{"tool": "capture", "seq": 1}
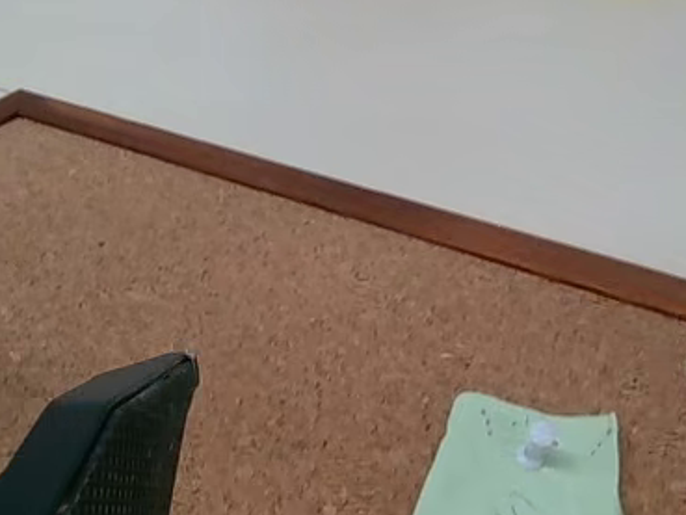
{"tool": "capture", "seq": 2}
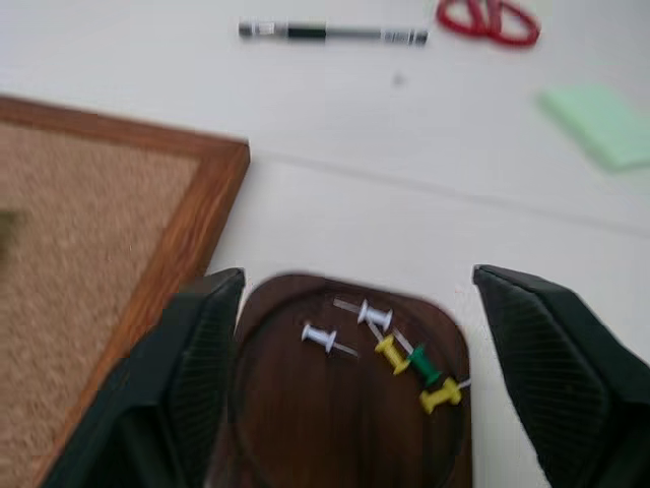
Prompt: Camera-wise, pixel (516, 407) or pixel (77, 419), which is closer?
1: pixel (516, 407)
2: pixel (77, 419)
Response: 1: pixel (516, 407)

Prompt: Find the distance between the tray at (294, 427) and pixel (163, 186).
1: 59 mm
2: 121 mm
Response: 2: 121 mm

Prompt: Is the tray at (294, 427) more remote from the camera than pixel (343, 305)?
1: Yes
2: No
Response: 2: No

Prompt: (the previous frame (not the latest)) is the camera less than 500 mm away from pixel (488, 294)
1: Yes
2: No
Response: 1: Yes

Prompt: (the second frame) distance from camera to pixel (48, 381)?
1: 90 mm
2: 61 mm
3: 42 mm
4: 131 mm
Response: 4: 131 mm

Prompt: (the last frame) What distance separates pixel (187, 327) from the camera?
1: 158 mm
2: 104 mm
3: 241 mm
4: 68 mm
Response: 4: 68 mm

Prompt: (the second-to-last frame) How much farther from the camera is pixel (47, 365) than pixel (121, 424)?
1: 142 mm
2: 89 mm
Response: 1: 142 mm

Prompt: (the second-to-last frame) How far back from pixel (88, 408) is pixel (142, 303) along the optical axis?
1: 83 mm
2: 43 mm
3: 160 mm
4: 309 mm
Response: 3: 160 mm

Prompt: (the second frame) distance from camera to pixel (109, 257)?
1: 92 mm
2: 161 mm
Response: 2: 161 mm

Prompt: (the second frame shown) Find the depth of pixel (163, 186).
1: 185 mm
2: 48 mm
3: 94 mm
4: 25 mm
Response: 1: 185 mm

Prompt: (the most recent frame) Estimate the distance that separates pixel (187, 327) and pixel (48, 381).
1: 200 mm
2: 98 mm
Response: 2: 98 mm

